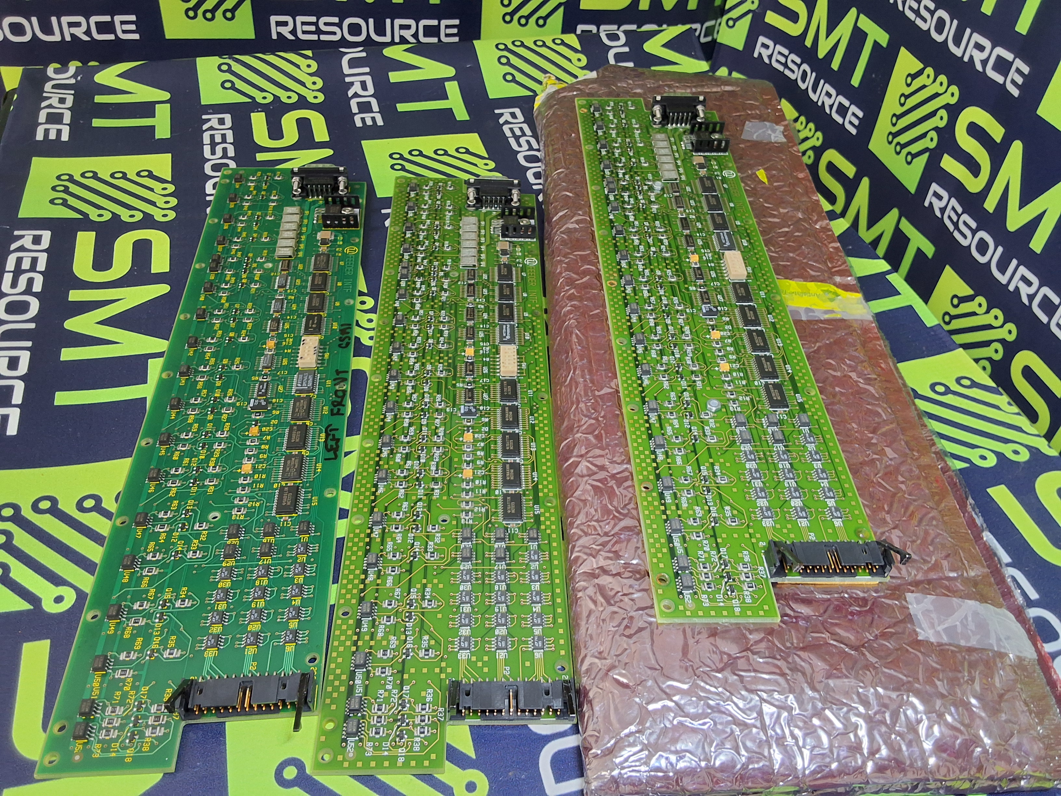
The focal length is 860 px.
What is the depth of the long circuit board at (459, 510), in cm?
38.1
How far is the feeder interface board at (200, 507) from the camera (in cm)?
37.6
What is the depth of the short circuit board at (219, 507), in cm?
37.6
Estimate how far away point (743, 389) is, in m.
0.39
